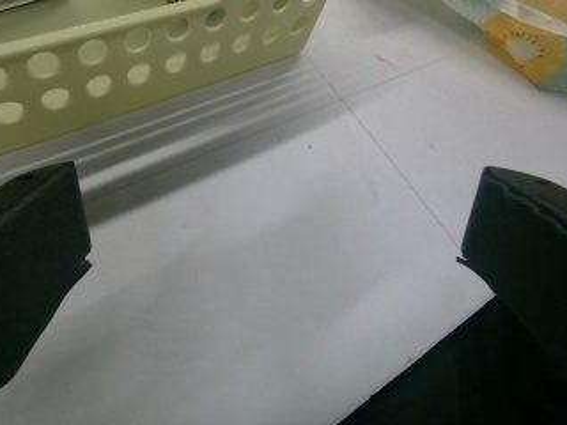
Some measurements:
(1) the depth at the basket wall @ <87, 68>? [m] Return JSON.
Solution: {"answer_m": 0.120}
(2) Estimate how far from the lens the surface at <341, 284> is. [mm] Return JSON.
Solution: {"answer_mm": 147}
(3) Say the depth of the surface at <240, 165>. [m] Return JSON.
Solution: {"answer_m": 0.158}
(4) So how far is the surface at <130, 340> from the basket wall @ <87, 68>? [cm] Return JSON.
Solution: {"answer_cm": 9.0}
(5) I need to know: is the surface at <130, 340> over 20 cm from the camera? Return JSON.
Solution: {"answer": false}
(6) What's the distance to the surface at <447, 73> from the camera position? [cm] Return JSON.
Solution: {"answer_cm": 22.2}
